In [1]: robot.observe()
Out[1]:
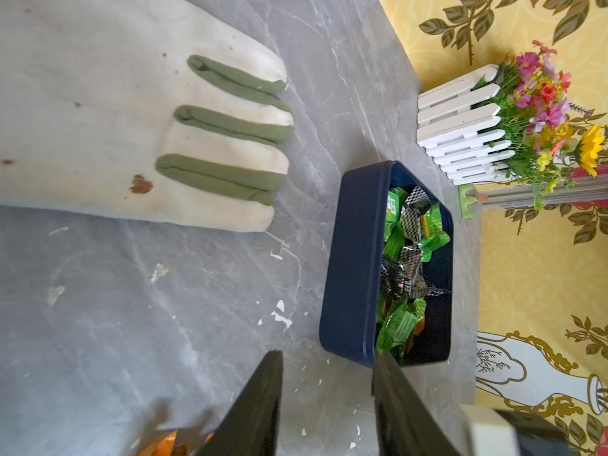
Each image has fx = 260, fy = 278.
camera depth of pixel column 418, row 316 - 30cm
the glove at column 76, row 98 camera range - 13cm
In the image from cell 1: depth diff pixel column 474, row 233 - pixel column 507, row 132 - 25cm
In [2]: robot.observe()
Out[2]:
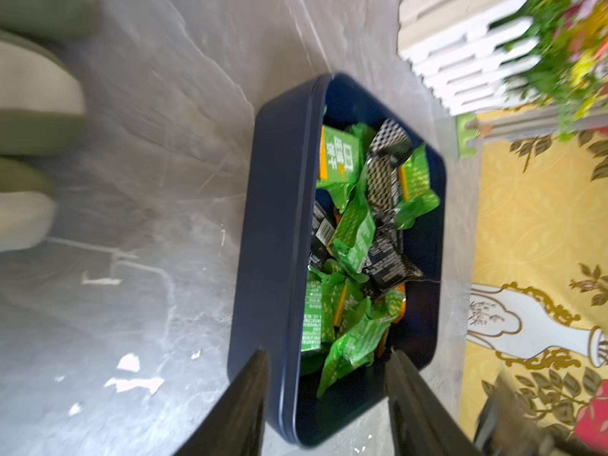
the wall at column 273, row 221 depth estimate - 14cm
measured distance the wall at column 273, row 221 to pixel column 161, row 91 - 8cm
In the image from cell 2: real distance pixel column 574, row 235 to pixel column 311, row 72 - 62cm
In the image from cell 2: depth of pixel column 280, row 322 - 13cm
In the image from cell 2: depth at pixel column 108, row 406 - 12cm
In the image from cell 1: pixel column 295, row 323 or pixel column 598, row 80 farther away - pixel column 598, row 80
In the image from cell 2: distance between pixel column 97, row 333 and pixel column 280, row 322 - 8cm
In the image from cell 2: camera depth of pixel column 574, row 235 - 47cm
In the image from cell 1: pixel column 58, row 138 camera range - 13cm
